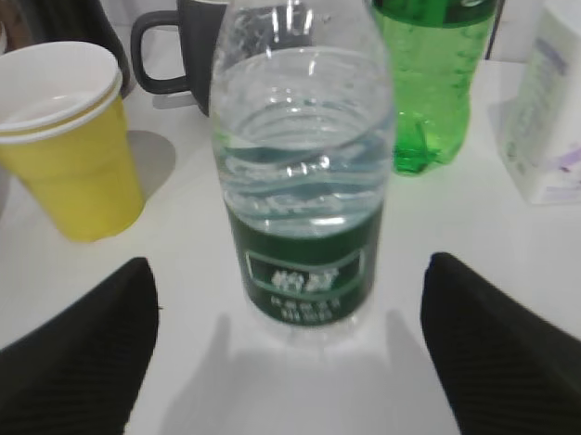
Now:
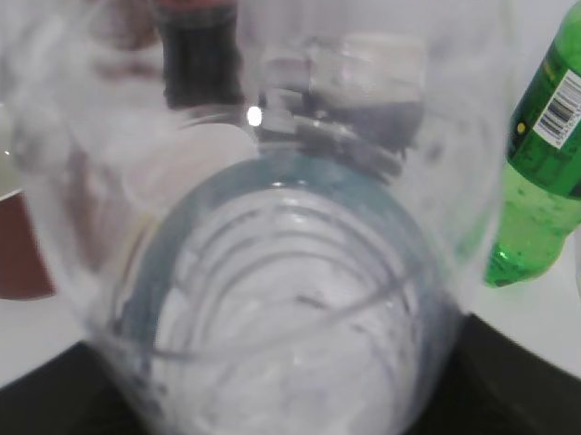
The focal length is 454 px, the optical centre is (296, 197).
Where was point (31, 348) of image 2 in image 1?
out of view
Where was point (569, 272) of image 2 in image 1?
[487, 143]
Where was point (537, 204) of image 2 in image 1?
[421, 51]
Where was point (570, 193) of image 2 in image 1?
[444, 21]
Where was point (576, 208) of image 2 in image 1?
[460, 41]
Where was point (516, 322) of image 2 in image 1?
[439, 196]
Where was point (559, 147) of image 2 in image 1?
out of view
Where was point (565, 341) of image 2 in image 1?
[494, 202]
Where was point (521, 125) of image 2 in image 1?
out of view
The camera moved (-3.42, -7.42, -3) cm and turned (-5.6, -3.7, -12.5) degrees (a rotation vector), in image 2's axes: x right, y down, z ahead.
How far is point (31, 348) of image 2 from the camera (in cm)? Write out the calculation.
Same point in image 1: out of view, so can't triangulate
Depth ≈ 24.4 cm
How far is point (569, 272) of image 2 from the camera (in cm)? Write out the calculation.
Same point in image 1: (487, 143)
Lens distortion: small
With the camera's turn undone = (487, 143) rotated by (5.6, 3.7, 12.5) degrees = (537, 143)
Shift in y = 143 - 272 = -129 px
Pixels from centre = 143 - 197 = -54 px
Depth = (focal length × move down - pixels from centre × move ahead) / shift = (454 × (-7.42) - (-54) × (-3)) / (-129) = (-3368.68 - 162) / (-129) = -3530.68 / (-129) = 27.4 cm
